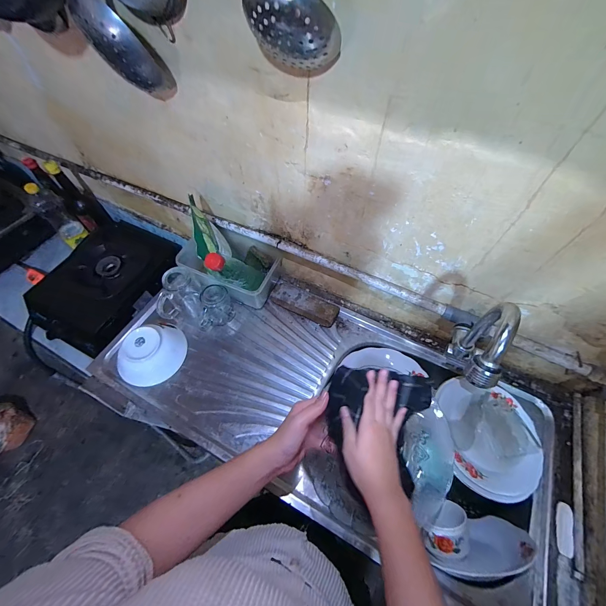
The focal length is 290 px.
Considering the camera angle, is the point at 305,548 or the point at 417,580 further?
the point at 305,548

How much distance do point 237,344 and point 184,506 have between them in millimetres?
376

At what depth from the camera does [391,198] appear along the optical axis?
1.556 ft

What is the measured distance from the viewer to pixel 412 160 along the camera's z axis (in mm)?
411

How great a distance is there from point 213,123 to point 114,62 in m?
0.158

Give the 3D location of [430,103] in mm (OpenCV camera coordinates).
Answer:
(156, -245, 353)

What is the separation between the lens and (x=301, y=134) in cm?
46.4

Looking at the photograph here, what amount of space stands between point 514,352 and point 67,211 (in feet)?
4.353

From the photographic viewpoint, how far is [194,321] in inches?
29.04

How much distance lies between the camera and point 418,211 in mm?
466

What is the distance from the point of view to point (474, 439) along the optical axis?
0.581 meters

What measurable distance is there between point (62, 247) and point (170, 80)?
0.893 meters

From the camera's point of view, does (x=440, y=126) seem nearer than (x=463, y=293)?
Yes

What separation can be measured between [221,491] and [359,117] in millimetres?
527

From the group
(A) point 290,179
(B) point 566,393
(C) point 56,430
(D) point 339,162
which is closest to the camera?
(D) point 339,162

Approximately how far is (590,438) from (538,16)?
2.256 feet

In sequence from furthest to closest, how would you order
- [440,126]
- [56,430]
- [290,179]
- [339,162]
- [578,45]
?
[56,430] → [290,179] → [339,162] → [440,126] → [578,45]

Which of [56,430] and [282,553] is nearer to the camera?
[282,553]

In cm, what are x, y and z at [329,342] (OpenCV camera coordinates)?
(6.5, 9.7, 70.0)

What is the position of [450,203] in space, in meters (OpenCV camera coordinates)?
(0.222, -0.150, 0.431)

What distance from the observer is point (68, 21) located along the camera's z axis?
0.512 m

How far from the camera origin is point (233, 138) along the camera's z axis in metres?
0.529

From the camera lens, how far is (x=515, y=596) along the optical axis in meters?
0.461
